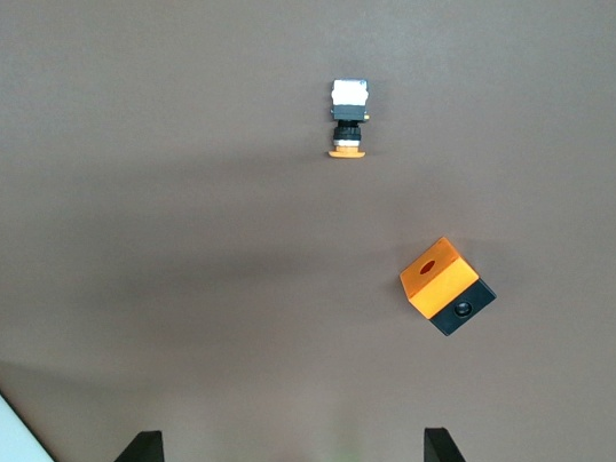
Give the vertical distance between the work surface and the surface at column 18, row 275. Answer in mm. Measured up from the work surface, the surface at column 18, row 275 is at 0 millimeters.
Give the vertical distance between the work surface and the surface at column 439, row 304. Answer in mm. Measured up from the work surface, the surface at column 439, row 304 is at 75 millimeters.
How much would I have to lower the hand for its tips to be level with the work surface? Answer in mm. The tool tip's height over the work surface is 378 millimeters.
